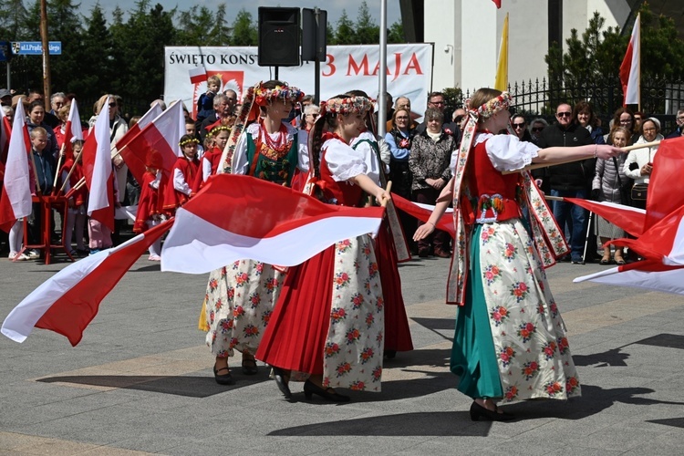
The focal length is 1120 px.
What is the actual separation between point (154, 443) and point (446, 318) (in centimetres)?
455

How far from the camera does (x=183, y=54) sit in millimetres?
21625

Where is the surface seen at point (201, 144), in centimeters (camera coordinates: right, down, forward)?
(-188, -111, 1495)

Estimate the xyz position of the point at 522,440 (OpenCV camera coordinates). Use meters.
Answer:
(0.93, 1.10, 5.77)

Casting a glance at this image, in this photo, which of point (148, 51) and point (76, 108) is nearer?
point (76, 108)

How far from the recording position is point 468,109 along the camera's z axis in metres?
6.55

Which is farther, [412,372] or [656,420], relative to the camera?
[412,372]

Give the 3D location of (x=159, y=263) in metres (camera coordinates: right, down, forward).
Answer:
(-2.43, 0.47, 14.89)

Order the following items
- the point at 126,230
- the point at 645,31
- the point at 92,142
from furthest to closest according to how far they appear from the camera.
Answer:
the point at 645,31
the point at 126,230
the point at 92,142

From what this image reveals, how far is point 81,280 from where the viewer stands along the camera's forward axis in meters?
6.98

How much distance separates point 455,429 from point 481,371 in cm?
39

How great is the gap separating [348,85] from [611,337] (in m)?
12.8

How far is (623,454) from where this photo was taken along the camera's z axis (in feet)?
17.8

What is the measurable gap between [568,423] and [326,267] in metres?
1.70

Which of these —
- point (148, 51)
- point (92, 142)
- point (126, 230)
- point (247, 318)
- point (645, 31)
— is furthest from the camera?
point (148, 51)

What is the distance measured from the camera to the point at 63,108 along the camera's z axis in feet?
51.9

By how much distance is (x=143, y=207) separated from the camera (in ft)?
47.2

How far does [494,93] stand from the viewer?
21.3 ft

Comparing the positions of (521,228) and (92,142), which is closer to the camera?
(521,228)

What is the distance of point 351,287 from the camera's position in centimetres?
675

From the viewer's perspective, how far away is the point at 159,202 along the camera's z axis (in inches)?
563

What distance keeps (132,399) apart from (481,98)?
9.10 ft

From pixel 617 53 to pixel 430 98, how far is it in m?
11.7
